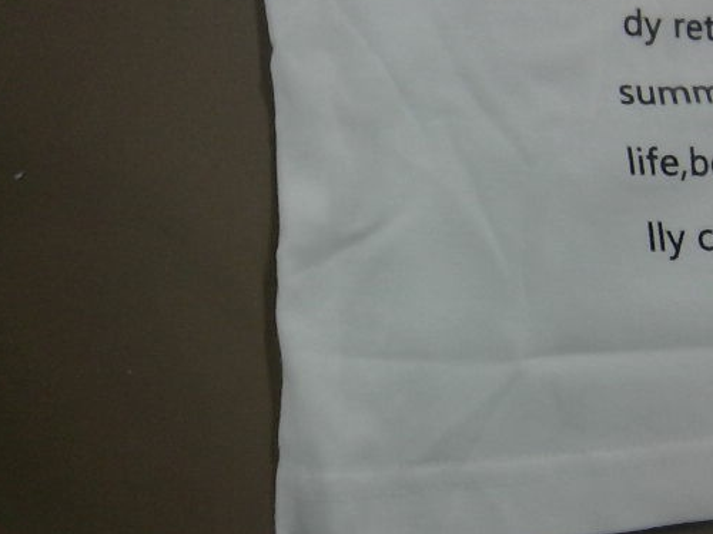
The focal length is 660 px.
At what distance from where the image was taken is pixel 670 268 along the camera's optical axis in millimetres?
196

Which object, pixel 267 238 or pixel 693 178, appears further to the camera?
pixel 693 178

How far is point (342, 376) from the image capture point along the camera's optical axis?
0.175 metres

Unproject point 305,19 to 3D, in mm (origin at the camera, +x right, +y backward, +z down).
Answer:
(-15, -189, -71)

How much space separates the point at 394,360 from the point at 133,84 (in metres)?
0.103

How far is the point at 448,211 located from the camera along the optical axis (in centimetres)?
18.8

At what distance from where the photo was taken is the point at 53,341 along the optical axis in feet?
0.540

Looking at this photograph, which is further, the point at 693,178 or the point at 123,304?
the point at 693,178

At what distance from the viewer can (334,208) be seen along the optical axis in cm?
18.2

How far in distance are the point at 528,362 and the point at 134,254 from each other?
110 mm

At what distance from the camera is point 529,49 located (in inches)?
7.86

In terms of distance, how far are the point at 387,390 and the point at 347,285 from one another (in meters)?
0.030

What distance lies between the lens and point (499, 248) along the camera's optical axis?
0.618ft

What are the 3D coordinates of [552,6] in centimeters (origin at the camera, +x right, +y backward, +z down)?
(6.0, -20.3, -8.0)

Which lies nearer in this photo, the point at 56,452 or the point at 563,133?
the point at 56,452

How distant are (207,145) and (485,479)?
4.57 inches

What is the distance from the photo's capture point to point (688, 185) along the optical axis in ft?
0.662

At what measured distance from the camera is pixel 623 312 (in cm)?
19.2

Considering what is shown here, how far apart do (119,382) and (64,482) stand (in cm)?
2.6

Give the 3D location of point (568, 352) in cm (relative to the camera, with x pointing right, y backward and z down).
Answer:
(5.9, -18.7, 2.4)

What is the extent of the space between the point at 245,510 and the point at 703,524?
12.6cm
